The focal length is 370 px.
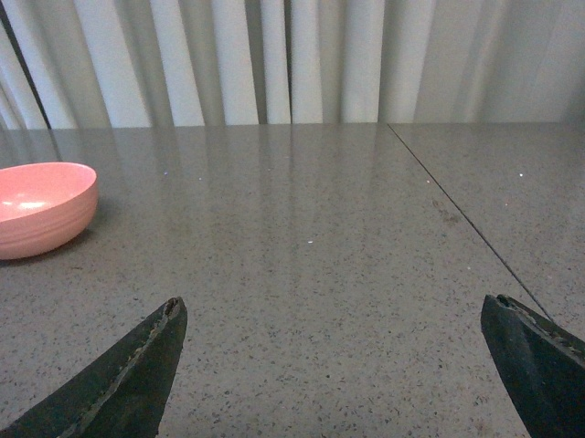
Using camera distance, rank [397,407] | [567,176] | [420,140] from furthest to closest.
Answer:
[420,140]
[567,176]
[397,407]

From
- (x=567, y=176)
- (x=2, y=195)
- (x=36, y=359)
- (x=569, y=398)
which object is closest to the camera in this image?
(x=569, y=398)

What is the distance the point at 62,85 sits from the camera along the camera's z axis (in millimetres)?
689

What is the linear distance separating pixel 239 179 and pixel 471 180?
311mm

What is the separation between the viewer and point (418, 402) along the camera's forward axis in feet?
0.682

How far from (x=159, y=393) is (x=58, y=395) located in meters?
0.025

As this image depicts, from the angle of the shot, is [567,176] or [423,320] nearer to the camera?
[423,320]

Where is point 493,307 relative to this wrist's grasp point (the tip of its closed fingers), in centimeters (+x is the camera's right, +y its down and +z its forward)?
(4.5, 0.0, -0.5)

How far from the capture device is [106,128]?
717mm

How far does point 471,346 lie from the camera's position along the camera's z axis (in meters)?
0.242

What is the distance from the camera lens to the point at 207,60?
0.688 meters

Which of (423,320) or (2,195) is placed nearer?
(423,320)

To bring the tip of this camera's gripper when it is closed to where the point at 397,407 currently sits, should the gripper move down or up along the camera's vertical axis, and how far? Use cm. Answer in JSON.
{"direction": "down", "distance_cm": 8.2}

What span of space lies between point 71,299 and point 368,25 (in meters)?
0.610

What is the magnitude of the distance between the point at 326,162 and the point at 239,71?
27.6 centimetres

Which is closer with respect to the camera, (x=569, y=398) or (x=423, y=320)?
(x=569, y=398)

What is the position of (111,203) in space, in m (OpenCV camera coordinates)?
(-0.218, -0.023, 0.434)

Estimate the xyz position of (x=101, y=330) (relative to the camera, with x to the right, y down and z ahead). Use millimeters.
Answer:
(-138, 77, 259)

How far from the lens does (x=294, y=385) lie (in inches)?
8.63

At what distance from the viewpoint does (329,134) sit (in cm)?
66.2

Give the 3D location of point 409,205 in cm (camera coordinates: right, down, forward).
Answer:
(13.6, -2.0, 42.1)

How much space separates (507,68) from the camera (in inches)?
27.13

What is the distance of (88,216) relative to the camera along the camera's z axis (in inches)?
13.69

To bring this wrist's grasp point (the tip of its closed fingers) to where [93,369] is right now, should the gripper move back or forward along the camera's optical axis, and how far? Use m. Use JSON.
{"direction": "back", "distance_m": 0.030}

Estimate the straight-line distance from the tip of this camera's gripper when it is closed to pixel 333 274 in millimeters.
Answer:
215

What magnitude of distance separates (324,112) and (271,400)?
2.021ft

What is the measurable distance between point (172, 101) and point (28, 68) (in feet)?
0.843
